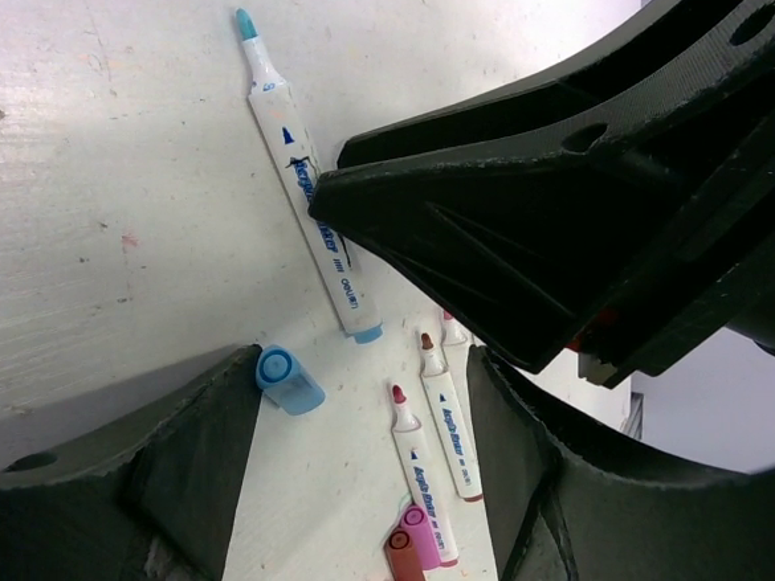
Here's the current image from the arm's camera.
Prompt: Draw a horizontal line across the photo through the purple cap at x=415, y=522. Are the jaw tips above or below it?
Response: Above

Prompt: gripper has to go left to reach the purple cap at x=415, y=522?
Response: Nope

